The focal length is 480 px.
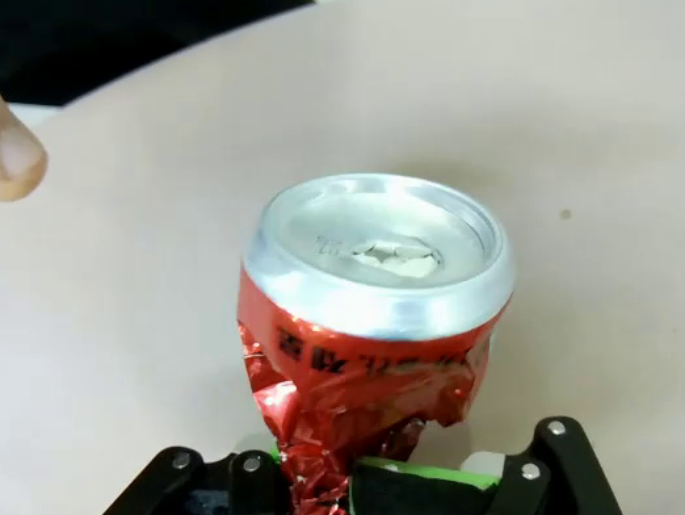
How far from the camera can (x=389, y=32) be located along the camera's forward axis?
15.6 centimetres

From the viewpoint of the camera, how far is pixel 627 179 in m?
0.143

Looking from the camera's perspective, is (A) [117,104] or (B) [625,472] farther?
(A) [117,104]

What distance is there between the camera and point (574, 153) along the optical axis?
0.481 ft

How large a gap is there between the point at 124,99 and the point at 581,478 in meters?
0.203

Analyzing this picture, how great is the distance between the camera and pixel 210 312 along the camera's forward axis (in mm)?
175

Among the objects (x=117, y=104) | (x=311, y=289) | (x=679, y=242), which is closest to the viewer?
(x=311, y=289)

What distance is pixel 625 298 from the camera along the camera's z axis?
5.76 inches

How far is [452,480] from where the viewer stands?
0.312ft

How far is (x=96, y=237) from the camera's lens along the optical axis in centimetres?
18.4

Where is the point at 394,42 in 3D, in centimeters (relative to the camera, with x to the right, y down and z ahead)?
(1.8, -7.5, 15.6)

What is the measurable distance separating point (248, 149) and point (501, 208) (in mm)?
90

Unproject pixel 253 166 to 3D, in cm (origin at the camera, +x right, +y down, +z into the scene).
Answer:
(-3.1, -3.3, 16.8)

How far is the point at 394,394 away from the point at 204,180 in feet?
0.367

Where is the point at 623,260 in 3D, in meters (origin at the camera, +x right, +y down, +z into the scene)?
(0.096, 0.000, 0.146)

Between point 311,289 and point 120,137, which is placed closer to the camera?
point 311,289

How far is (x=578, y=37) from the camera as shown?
0.469 ft

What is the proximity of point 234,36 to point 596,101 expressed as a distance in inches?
5.23

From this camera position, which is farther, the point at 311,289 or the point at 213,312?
the point at 213,312

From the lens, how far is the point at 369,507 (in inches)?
4.00

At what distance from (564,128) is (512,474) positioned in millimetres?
112

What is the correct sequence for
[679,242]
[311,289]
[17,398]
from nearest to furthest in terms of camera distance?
[311,289], [679,242], [17,398]

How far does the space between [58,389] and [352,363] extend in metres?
0.174
